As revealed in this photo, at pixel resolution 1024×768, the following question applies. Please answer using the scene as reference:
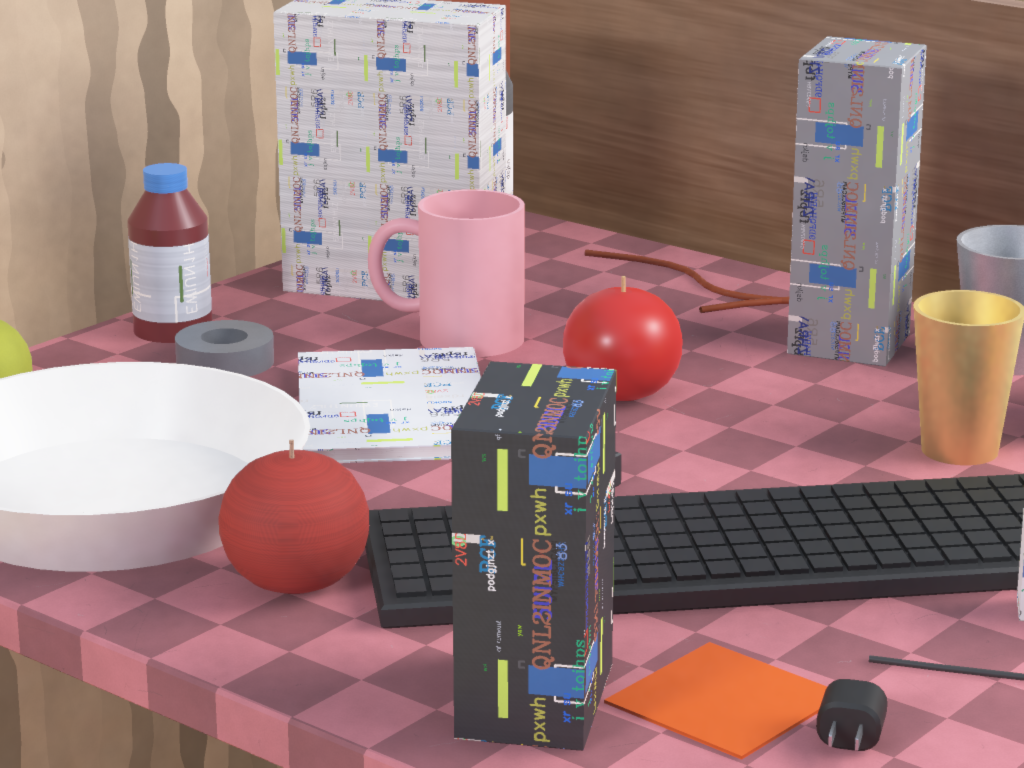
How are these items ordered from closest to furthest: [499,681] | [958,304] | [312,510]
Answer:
[499,681], [312,510], [958,304]

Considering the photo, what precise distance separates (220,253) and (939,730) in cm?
98.7

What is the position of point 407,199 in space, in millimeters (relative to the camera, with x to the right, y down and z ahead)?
(-75, -132, 1815)

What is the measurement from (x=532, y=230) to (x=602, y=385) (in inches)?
31.21

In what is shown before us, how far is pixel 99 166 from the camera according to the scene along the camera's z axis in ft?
6.399

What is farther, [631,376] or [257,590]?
[631,376]

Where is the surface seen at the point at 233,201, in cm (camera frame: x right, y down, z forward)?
(-22.8, -14.9, 207.5)

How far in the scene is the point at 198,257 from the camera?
1.755 meters

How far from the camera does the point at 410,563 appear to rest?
4.548 ft

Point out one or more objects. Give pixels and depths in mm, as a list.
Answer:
- tile (722,699): 1268 mm

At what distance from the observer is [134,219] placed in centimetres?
174.8

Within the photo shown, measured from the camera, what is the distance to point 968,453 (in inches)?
61.16

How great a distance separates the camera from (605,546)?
4.106ft

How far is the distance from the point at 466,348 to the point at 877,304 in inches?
11.00

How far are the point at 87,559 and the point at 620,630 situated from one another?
0.989 feet

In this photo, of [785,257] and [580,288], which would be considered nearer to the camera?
[580,288]

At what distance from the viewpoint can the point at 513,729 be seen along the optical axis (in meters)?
1.225

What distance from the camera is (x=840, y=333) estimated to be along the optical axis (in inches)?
67.84
